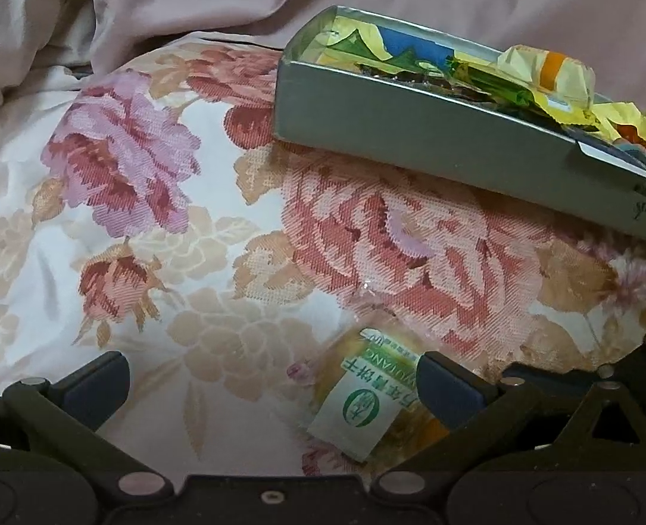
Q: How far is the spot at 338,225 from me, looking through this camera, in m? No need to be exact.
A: ~0.23 m
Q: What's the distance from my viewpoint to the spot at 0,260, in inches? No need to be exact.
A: ~7 in
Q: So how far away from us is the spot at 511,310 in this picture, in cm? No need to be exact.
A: ~23 cm
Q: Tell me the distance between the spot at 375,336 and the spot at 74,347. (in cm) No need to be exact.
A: ~13 cm
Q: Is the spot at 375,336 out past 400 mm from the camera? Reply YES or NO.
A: NO
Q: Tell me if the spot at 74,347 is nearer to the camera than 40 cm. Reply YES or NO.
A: YES
